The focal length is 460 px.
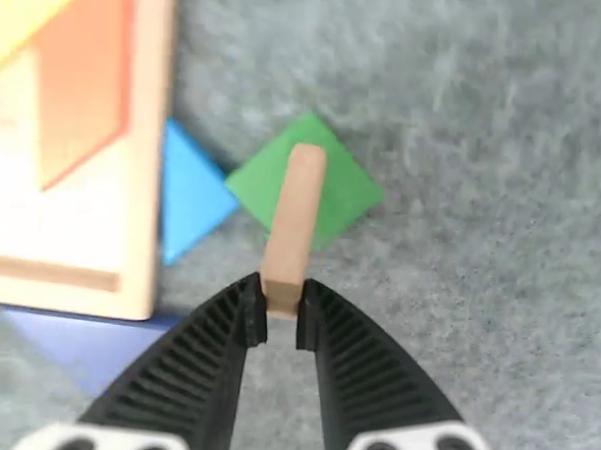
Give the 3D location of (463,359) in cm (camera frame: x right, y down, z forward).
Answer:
(6.3, 5.2, 18.0)

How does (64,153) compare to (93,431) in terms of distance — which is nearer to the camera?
(93,431)

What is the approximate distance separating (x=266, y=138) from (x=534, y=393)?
145 millimetres

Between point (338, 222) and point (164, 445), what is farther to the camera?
point (338, 222)

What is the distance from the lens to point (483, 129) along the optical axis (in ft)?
0.497

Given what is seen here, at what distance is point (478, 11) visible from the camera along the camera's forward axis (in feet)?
0.460

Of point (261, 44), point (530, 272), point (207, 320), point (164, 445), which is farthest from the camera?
point (530, 272)

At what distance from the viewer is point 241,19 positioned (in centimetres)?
13.9

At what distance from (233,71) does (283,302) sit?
0.073m

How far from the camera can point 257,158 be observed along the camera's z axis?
0.477 feet

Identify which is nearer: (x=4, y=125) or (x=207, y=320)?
(x=207, y=320)

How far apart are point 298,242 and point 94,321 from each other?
89mm

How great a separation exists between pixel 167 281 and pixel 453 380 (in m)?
0.116

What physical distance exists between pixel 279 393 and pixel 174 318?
50 millimetres

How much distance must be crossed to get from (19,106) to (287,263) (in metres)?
0.099

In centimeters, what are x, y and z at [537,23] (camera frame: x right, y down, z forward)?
(7.3, -6.2, 14.2)

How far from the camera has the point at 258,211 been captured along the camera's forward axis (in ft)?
0.492

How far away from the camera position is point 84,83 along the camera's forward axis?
5.35 inches

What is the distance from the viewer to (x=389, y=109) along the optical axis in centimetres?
14.8

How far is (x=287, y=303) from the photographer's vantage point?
12.3cm

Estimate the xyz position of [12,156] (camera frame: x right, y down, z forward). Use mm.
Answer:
(-92, -22, 148)

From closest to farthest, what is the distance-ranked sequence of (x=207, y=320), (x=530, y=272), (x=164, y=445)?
(x=164, y=445), (x=207, y=320), (x=530, y=272)

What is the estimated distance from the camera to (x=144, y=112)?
0.459 feet
